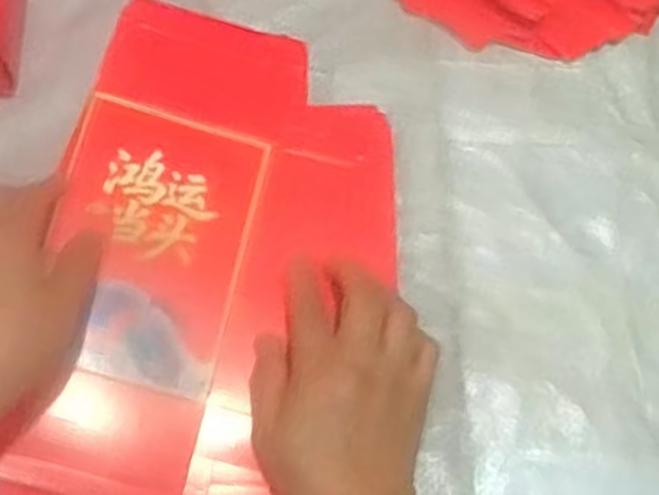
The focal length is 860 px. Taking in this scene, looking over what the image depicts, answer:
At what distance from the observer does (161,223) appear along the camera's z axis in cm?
51.4

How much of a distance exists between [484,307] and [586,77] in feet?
0.59

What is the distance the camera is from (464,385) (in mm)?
517

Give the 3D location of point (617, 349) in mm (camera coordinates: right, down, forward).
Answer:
(174, 62, 544)

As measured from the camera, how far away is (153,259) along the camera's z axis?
1.662 feet

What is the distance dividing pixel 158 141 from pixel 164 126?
1.0 centimetres

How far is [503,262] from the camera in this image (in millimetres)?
554

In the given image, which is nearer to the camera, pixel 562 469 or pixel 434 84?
pixel 562 469

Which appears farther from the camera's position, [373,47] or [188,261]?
[373,47]

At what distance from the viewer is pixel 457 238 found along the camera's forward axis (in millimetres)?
554

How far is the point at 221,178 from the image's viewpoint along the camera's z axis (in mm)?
536

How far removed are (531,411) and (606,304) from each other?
8.9 centimetres

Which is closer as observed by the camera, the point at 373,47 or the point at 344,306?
the point at 344,306

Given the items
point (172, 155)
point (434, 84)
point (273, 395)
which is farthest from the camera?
point (434, 84)

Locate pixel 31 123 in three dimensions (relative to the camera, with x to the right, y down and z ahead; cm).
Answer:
(-20.2, -8.4, 56.3)

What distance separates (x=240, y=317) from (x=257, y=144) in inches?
4.51

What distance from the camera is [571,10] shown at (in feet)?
1.96

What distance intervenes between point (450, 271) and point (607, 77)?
18.0 centimetres

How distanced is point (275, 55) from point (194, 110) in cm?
6.8

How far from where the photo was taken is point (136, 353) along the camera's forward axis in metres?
0.49

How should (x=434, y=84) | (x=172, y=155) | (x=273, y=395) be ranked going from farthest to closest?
(x=434, y=84), (x=172, y=155), (x=273, y=395)

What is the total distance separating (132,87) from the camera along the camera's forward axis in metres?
0.53

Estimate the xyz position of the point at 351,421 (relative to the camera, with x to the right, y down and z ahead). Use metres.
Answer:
(0.011, 0.093, 0.458)
